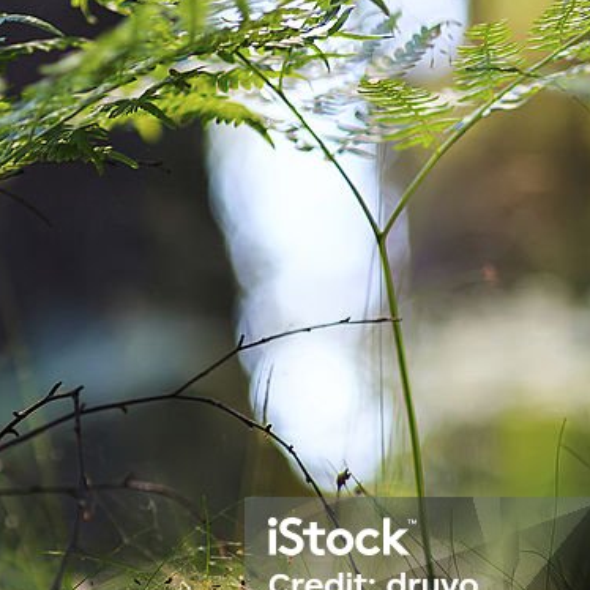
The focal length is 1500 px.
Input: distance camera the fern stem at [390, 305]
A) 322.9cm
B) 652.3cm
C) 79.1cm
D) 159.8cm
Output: C)
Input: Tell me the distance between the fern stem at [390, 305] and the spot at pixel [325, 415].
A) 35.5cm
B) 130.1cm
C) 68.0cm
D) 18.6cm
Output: A)
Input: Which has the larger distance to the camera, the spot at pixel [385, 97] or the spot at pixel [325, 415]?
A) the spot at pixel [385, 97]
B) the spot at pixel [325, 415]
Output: B)
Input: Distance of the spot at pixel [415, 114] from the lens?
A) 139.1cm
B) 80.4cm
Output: B)
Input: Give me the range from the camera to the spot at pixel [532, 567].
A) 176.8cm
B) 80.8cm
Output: B)
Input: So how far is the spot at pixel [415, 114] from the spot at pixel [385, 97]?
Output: 1.9cm
